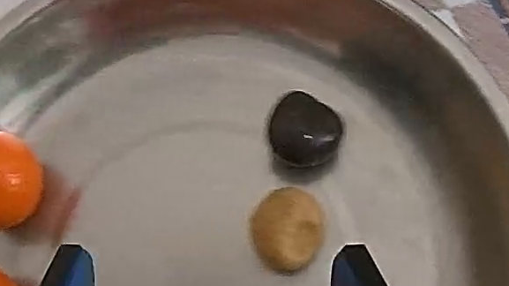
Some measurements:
Reading the image line by line, starting at the top like a page of text, which of the dark plum or the brown fruit @ 287,228 comes later? the brown fruit
To get the bowl @ 476,78 out of the picture by the shortest sideways route, do I slide it right or left? right
